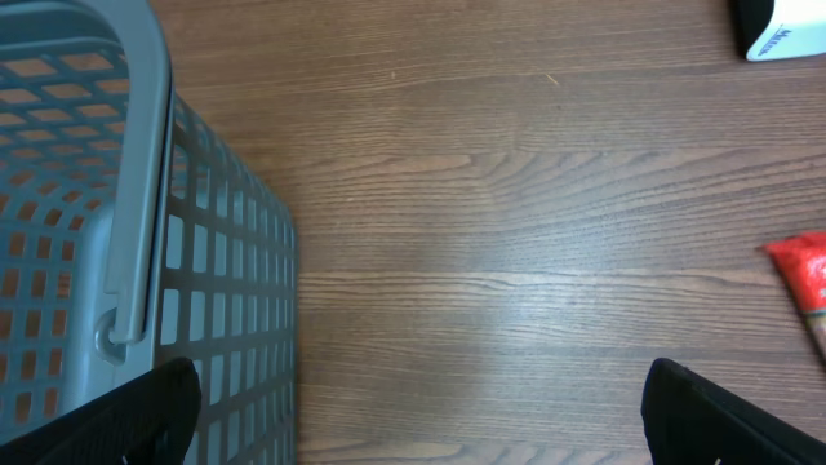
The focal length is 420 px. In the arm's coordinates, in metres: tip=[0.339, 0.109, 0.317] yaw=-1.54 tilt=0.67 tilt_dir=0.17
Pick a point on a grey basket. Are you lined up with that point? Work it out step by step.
Grey basket: at (150, 264)
Spot straight below the gripper: (449, 334)
Offset right in the picture ≈ -0.107 m
Offset up in the picture ≈ 0.034 m
Picture right, in the arm's axes = (cos(yaw), sin(yaw)) = (cos(-1.54), sin(-1.54)) = (0.031, -1.000)
Picture up, in the arm's axes = (-sin(yaw), cos(yaw)) = (1.000, 0.031)
Move = offset right * picture right + offset up * picture up = -0.107 * (0.031, -1.000) + 0.034 * (1.000, 0.031) = (0.031, 0.108) m
New position = tip + move = (0.339, 0.109) + (0.031, 0.108) = (0.370, 0.217) m
Length of the move = sqrt(0.031^2 + 0.108^2) = 0.112 m
Lined up (within 0.02 m)? 0.112 >= 0.02, so no
